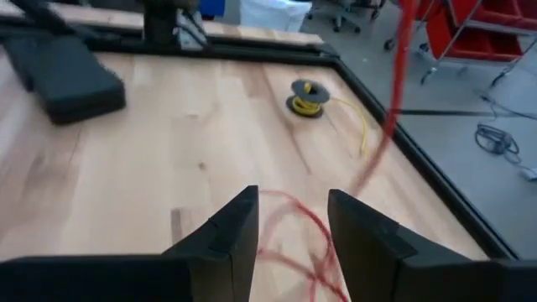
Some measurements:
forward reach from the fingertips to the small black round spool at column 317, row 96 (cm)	35
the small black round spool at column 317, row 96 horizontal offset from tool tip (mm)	right by 67
